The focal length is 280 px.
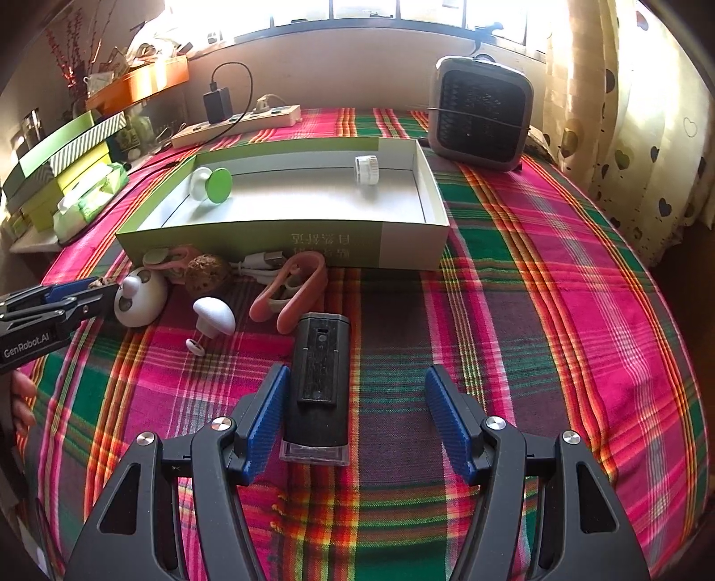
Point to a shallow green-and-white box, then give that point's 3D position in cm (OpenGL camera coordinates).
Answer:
(286, 244), at (-3.9, 3.2, -15.2)

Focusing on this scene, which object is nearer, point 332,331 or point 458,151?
point 332,331

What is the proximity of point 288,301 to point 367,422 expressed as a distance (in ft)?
0.231

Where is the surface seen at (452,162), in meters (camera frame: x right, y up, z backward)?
(0.112, 0.158, -0.276)

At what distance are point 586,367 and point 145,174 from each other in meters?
0.582

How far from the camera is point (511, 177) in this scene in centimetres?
26.8

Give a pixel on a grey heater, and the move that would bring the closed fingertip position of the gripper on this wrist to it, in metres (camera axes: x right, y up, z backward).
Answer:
(480, 112), offset (0.132, 0.237, -0.092)

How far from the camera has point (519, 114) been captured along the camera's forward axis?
203 millimetres

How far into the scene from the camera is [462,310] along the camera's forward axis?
0.488 feet

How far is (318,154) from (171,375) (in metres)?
0.231

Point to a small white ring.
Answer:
(366,170)

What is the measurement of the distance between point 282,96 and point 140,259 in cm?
53.3

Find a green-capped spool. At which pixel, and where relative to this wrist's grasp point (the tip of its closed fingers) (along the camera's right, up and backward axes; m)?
[212,186], offset (-0.127, 0.137, -0.076)

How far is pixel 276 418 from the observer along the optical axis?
0.307 ft

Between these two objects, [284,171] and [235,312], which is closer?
[235,312]

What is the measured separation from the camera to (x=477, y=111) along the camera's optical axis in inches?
8.71

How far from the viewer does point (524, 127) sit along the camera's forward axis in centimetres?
21.2

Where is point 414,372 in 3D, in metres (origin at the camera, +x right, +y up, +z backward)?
(0.028, -0.035, -0.126)

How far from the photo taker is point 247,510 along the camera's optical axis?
84 mm

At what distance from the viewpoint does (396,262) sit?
6.36 inches

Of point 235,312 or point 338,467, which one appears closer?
point 338,467
